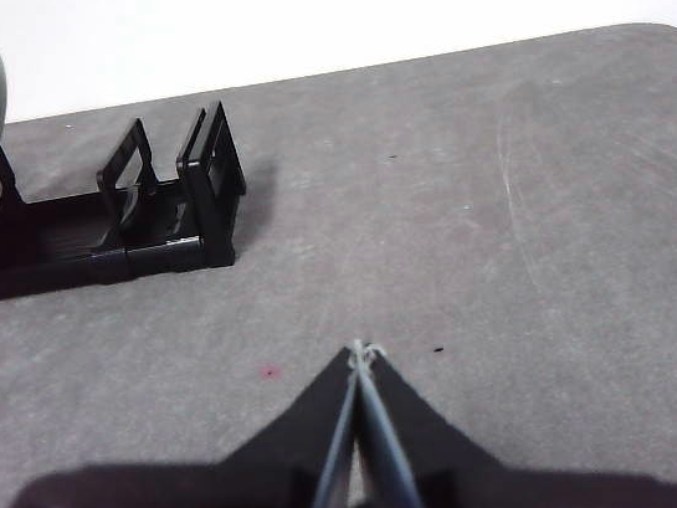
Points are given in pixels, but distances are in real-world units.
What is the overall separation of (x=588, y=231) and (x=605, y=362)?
11.5 centimetres

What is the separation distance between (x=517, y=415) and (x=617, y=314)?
0.287ft

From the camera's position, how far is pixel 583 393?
253 millimetres

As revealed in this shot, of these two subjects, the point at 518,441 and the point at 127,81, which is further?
the point at 127,81

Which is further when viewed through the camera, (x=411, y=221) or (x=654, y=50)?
(x=654, y=50)

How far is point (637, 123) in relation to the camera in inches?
18.36

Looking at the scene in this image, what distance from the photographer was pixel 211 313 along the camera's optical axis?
0.348 metres

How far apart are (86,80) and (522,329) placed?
2.171 ft

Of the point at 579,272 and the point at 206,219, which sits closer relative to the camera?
the point at 579,272

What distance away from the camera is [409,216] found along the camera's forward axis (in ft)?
1.329

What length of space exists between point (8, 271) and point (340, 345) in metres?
0.239

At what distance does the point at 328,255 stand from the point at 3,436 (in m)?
0.206

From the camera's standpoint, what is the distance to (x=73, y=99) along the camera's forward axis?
29.31 inches

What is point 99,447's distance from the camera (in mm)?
274

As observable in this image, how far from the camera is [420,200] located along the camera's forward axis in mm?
421

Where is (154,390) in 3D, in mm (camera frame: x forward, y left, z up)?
(300, 96, -72)

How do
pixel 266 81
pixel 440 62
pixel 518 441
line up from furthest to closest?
pixel 266 81 → pixel 440 62 → pixel 518 441

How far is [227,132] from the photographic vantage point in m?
0.459

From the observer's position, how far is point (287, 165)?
1.678 ft

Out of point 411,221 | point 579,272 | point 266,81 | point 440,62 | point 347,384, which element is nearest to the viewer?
point 347,384

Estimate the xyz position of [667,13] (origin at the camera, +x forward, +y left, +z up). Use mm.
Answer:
(689, -415, 304)

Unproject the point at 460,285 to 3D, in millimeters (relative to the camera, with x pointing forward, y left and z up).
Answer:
(331, -73, -19)

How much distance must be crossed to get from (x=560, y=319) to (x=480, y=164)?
0.638ft
